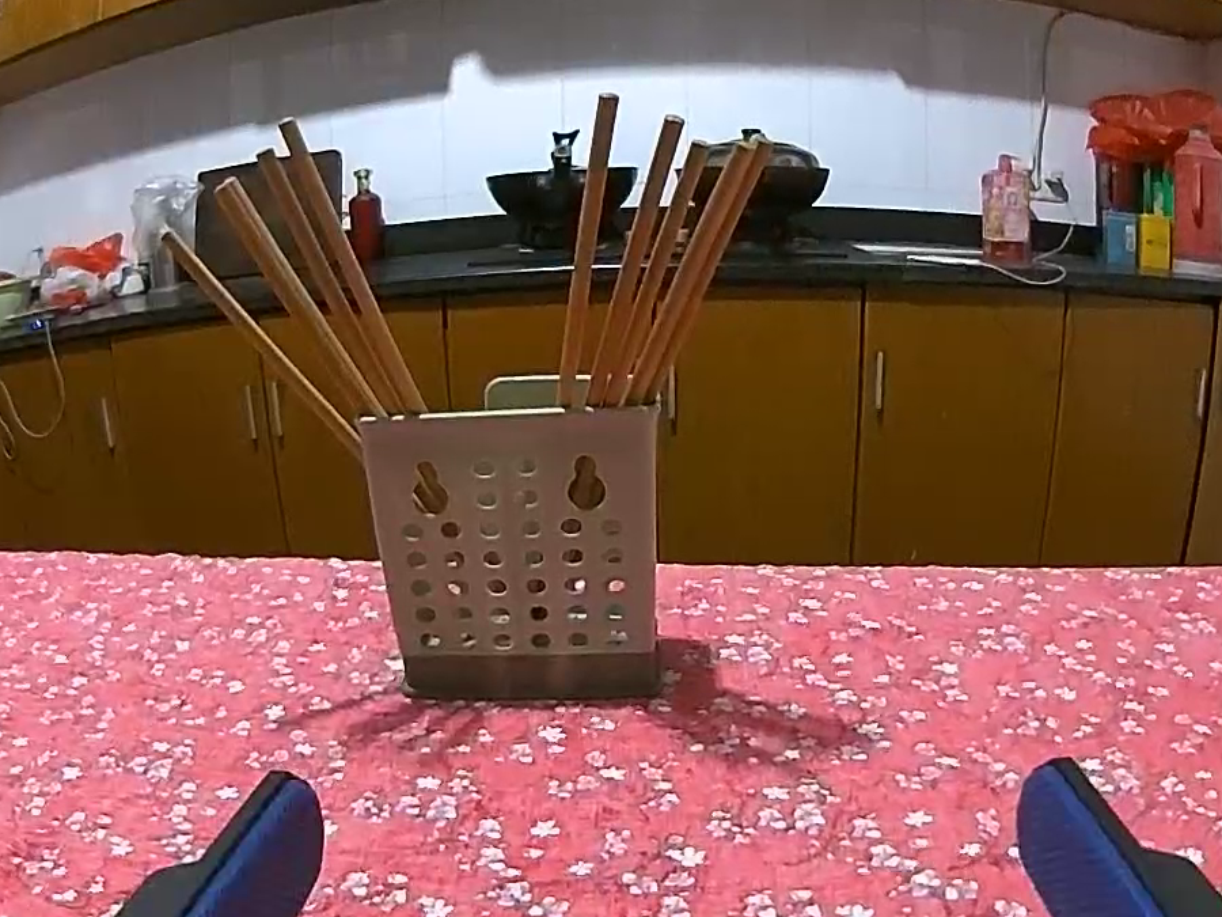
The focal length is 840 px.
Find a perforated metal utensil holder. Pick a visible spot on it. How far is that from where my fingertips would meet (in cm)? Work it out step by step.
Where the fingertips would meet: at (678, 763), depth ~ 12.9 cm
Perforated metal utensil holder: at (519, 523), depth ~ 36.2 cm
Forward = object depth - fingertip depth = 36.2 - 12.9 = 23.3 cm
Right of the fingertips ~ -6.8 cm
Down from the fingertips ~ -4.0 cm
Straight-line distance = sqrt(forward**2 + right**2 + down**2) = sqrt(23.3**2 + (-6.8)**2 + (-4.0)**2) = 24.6 cm
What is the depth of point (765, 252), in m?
1.51
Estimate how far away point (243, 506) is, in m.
1.54
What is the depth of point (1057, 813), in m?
0.10
